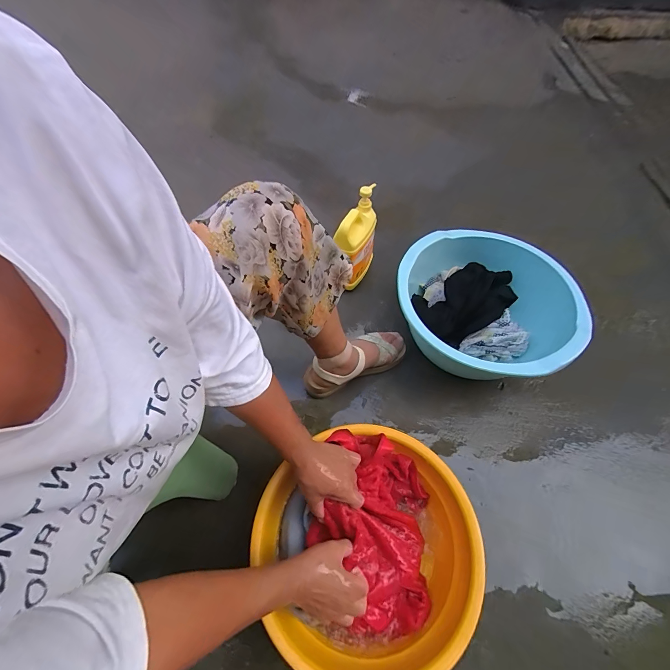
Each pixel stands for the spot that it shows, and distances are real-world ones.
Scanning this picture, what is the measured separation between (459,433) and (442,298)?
0.320 m

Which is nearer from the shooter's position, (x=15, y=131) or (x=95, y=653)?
(x=15, y=131)

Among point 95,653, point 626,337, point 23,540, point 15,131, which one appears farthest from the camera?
point 626,337

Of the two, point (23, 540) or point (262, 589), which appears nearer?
point (23, 540)

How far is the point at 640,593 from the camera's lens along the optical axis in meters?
0.564

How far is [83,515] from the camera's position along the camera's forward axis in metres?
0.237

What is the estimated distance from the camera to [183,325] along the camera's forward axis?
26.1 centimetres

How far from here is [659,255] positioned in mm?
1163

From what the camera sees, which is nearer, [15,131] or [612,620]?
[15,131]

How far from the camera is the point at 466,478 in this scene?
2.261 ft

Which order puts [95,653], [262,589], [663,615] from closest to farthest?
[95,653] → [262,589] → [663,615]

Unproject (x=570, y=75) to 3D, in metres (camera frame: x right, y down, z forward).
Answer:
(1.179, -1.299, 1.644)

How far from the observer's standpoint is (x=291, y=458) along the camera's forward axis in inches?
18.18

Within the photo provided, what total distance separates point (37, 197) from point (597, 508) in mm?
929

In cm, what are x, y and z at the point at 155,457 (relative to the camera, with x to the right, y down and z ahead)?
(-16.1, 11.0, 29.5)

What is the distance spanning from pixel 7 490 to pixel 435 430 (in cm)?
71.1

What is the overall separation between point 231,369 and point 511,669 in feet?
2.278

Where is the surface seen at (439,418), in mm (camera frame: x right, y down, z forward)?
(242, 193, 760)

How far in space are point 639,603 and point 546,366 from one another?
0.419 meters

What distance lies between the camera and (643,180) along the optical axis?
1.198m

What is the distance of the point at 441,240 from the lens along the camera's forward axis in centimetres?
83.9

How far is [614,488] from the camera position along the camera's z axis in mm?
662

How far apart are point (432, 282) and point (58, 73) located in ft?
2.639
